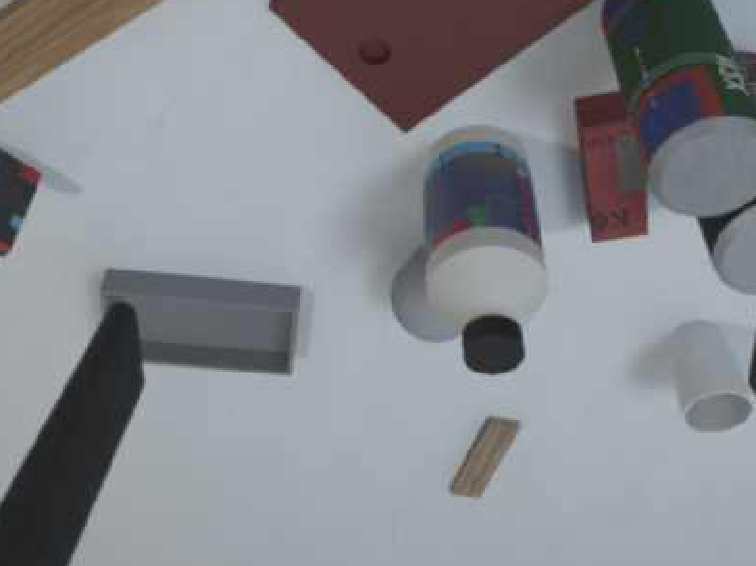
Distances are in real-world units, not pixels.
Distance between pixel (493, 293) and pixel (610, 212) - 12 cm
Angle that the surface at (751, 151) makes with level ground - 0 degrees
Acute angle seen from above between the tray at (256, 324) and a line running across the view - 7 degrees
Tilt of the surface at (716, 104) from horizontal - 90 degrees
